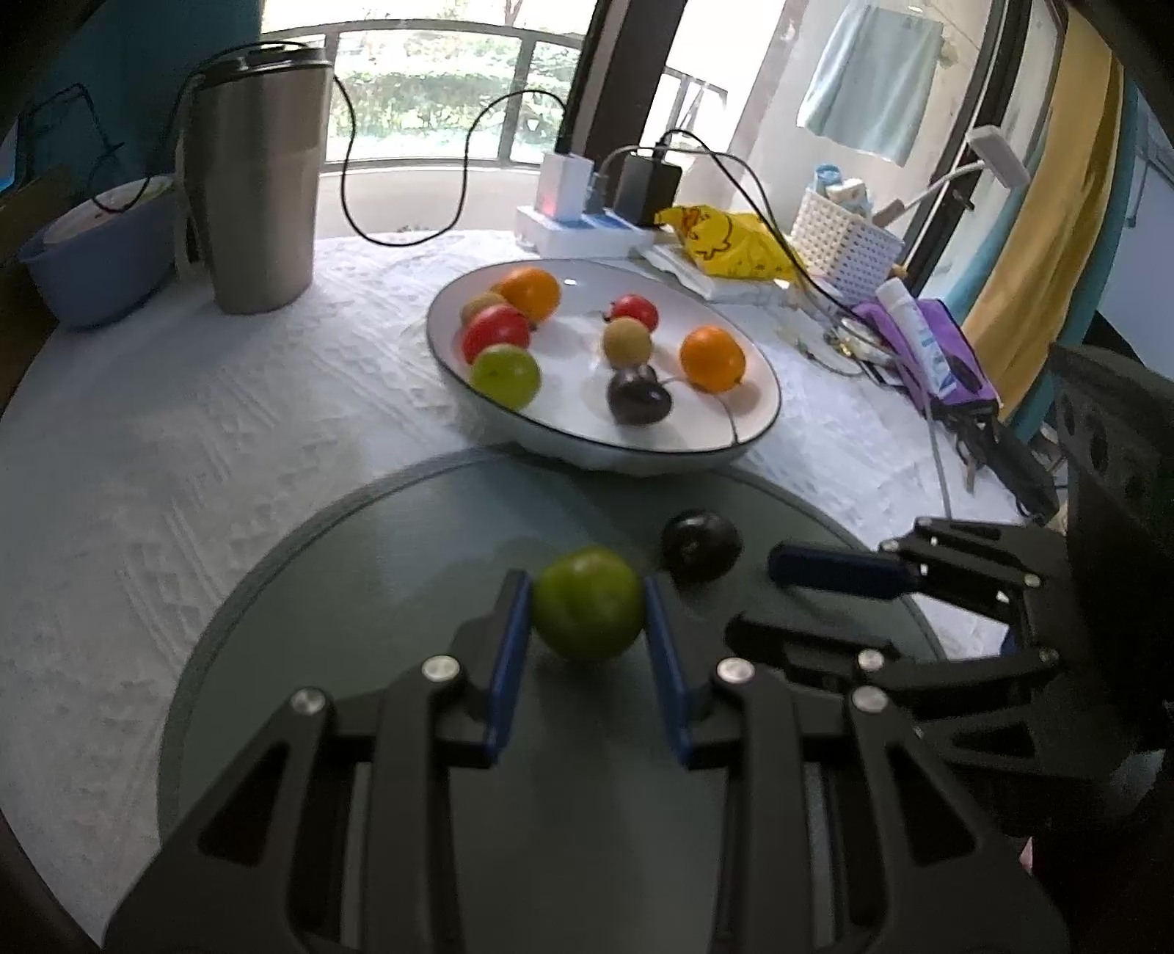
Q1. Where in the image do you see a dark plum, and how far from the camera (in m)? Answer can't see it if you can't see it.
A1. (701, 547), 0.146 metres

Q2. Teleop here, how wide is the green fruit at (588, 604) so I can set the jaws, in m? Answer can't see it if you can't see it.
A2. Around 0.031 metres, I'd say.

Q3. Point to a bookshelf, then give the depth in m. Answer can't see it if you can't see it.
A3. can't see it

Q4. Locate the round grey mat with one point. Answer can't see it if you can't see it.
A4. (367, 588)

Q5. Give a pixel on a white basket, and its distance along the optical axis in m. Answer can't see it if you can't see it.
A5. (844, 243), 0.356 metres

